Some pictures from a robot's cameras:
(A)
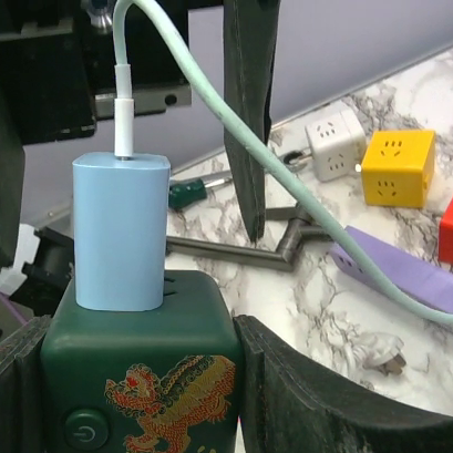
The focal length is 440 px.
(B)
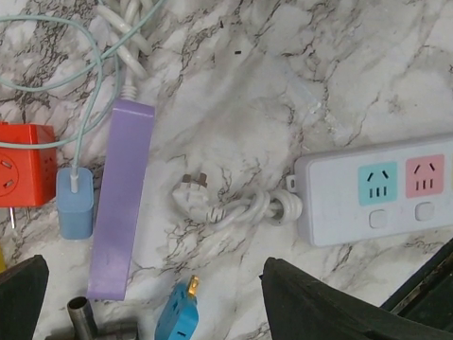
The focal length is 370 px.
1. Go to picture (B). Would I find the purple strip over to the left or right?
left
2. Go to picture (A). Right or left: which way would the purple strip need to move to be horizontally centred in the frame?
left
